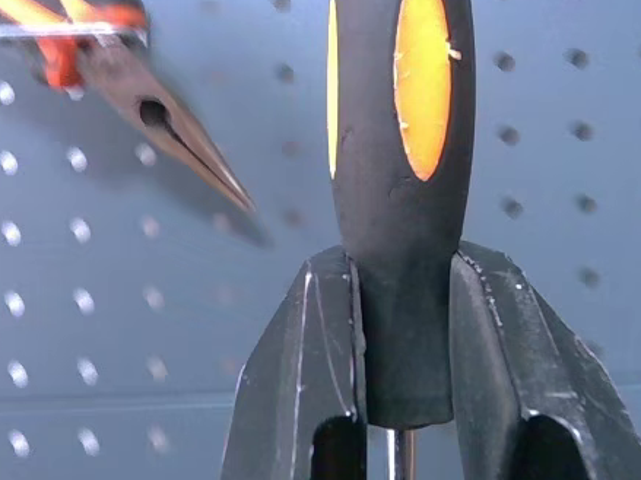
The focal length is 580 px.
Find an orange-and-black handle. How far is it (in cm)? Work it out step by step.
Location: (402, 43)
Edges: (330, 161), (470, 161)
Span in pixels = 470 - 330 = 140 px
Real span ~ 2.3 cm
Depth = focal length * real span / span in pixels = 580 * 2.3 / 140 = 9.5 cm
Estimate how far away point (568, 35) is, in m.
0.206
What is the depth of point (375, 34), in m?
0.088
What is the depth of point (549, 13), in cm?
20.6
